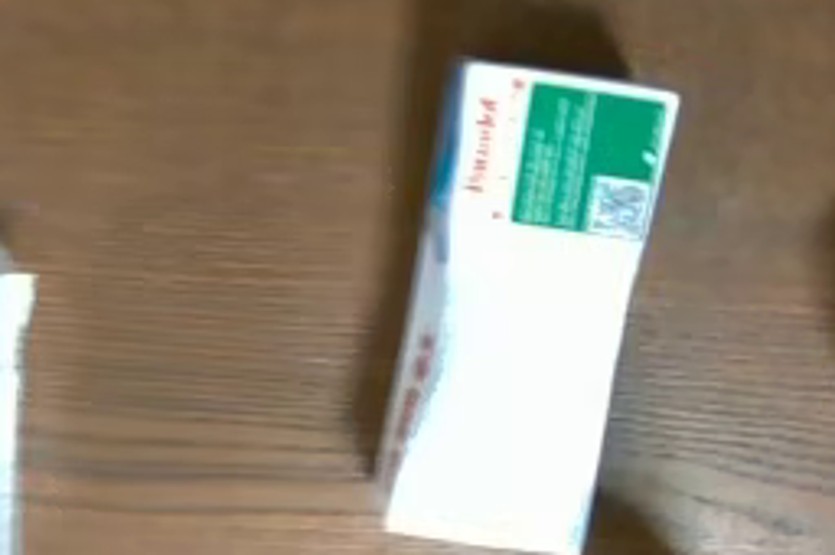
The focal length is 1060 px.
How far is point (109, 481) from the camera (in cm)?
29.6
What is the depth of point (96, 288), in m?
0.286
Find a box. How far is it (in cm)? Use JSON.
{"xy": [549, 135], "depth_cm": 25.1}
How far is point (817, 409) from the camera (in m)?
0.297
